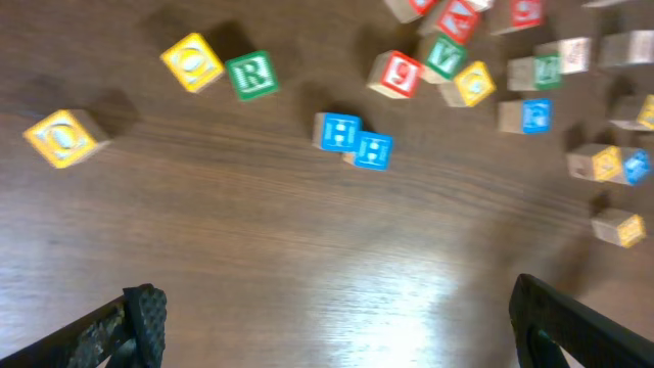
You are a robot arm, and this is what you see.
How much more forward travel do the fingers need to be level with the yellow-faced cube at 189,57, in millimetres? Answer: Roughly 180 millimetres.
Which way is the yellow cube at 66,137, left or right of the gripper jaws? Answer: Easy: left.
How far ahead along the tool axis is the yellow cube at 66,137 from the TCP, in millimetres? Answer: It's 147 millimetres.
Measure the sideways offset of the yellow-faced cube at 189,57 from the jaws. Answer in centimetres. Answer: Roughly 9.8 centimetres to the left.
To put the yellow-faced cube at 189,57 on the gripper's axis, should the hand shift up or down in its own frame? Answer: The gripper should go up.
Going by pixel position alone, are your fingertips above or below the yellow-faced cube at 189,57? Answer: In the photo, the fingertips are below the yellow-faced cube at 189,57.
